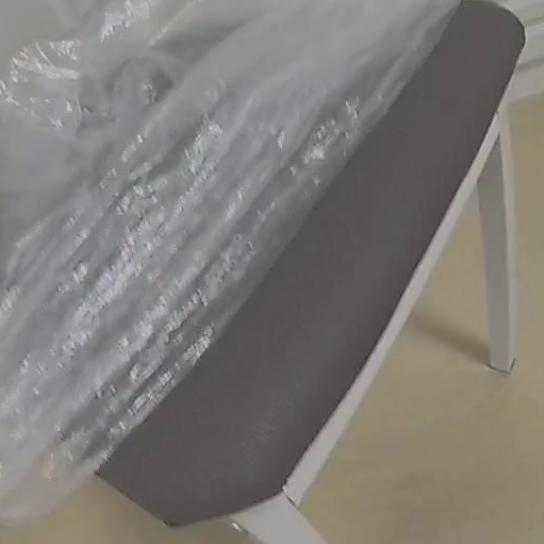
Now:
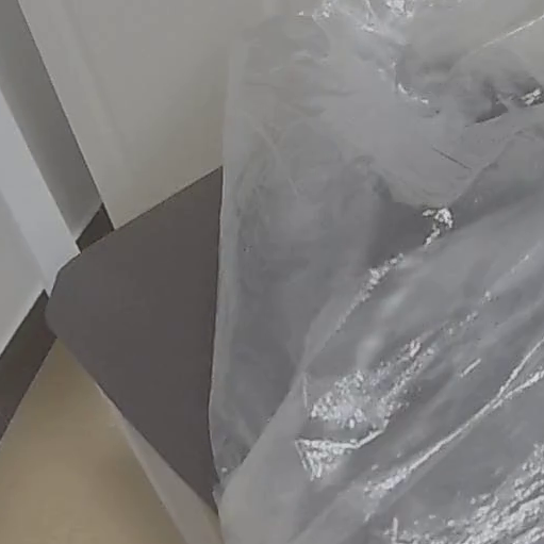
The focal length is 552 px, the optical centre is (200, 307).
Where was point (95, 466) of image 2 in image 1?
hidden
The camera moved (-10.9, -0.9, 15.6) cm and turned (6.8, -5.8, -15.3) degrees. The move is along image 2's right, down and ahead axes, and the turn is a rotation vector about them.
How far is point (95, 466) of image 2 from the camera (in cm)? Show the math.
In image 1: hidden, so can't triangulate
Depth ≈ 75.9 cm
